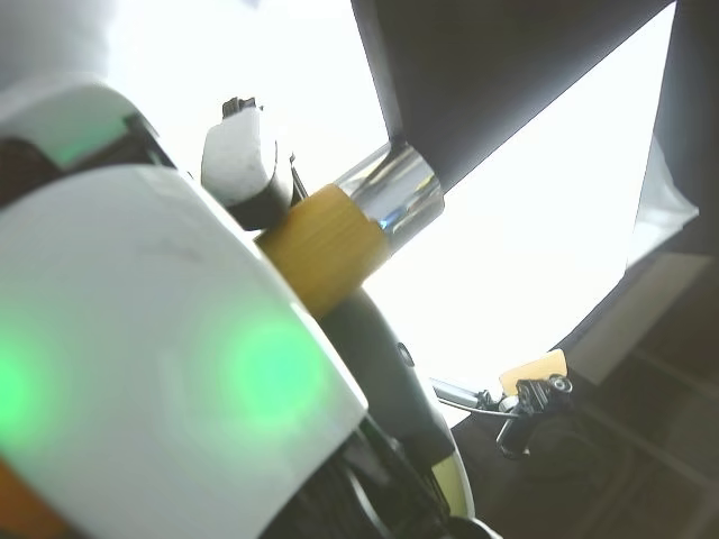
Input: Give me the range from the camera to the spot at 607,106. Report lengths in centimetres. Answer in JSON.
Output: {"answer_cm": 43.9}
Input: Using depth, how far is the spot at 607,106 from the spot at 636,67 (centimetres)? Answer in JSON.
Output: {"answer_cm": 5.1}
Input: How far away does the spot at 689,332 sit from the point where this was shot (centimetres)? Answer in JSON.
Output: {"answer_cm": 197.8}
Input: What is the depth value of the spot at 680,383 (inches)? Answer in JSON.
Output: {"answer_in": 75.5}
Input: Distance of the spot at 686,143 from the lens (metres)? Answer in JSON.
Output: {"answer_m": 0.556}
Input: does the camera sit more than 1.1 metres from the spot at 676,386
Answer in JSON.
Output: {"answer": true}
